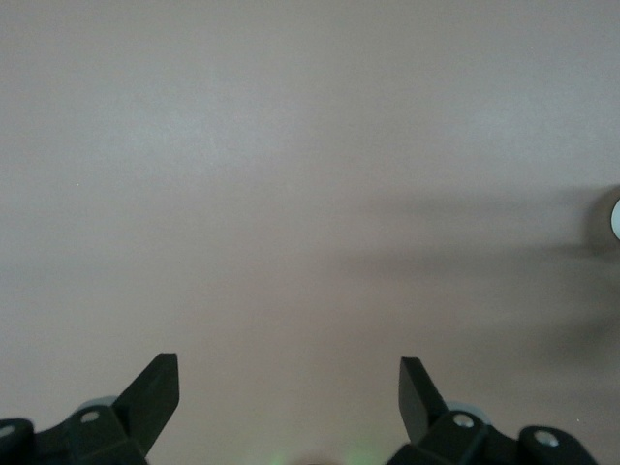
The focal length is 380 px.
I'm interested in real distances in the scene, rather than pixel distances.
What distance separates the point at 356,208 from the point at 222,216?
218 millimetres

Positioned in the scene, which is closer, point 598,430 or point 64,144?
point 64,144

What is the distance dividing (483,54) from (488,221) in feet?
0.835

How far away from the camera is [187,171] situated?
1.960ft

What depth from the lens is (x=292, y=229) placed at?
0.612 m

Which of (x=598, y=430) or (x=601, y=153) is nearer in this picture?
(x=601, y=153)

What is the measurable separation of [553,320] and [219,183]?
604mm

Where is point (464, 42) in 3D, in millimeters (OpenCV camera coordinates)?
(227, -291, 557)

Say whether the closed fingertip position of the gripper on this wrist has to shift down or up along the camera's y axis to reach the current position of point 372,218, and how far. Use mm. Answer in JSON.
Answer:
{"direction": "up", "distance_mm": 92}

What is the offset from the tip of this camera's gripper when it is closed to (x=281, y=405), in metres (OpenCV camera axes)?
(-0.046, 0.240, 0.506)

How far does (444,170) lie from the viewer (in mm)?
592

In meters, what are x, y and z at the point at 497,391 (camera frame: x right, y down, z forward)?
(0.325, 0.274, 0.657)

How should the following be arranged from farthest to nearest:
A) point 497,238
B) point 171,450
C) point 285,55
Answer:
point 171,450 > point 497,238 > point 285,55

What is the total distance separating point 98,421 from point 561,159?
684 mm

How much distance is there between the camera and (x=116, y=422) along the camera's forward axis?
10.4 centimetres

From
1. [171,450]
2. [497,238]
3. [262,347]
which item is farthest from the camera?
[171,450]

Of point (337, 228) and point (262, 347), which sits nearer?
point (337, 228)

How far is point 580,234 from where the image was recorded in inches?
23.94

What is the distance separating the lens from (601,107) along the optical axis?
571mm

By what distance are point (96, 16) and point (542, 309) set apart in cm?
84.7

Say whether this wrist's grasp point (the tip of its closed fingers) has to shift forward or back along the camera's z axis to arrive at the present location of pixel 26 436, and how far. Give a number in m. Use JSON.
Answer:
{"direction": "back", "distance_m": 0.066}

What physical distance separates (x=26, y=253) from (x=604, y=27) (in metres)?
0.973

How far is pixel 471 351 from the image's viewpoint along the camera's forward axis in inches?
25.39

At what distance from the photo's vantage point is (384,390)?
661mm

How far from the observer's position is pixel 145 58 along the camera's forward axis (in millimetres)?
567

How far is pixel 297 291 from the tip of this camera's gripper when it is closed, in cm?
46.8

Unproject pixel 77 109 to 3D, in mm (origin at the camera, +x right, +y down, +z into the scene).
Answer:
(-368, -198, 582)
